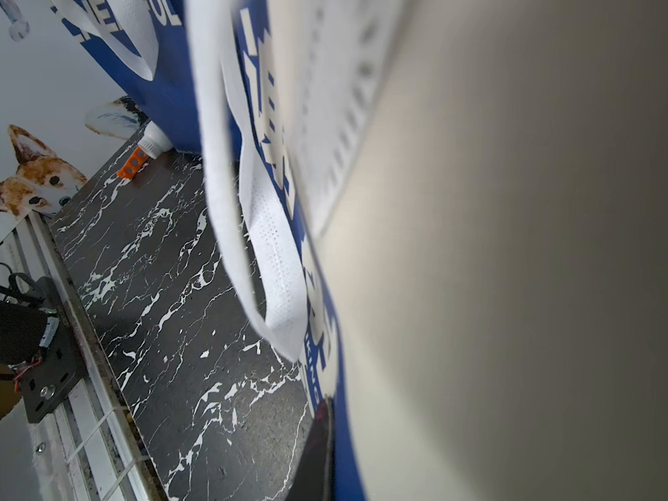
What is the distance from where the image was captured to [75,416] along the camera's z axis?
30.0cm

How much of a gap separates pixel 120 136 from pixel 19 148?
0.495 feet

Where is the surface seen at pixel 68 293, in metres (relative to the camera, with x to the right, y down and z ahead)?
(-0.375, 0.057, 0.400)

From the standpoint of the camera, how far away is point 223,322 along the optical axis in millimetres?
282

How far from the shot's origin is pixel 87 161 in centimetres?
57.0

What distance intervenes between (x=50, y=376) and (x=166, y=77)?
339mm

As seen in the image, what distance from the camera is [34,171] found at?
52.1cm

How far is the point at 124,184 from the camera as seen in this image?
0.464 m

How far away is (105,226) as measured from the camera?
1.419ft

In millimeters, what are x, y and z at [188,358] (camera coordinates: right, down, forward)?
(-145, 100, 281)

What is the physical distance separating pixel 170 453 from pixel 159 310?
13.9 centimetres

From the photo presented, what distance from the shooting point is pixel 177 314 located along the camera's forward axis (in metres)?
0.310

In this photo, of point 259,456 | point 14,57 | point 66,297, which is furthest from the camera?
point 14,57

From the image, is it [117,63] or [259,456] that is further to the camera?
[117,63]

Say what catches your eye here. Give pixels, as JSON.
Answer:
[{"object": "bag", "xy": [512, 259]}]

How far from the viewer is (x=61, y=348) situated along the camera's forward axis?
33.7 centimetres

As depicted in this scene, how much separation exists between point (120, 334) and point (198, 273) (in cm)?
11.5

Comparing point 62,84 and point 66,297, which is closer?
point 66,297
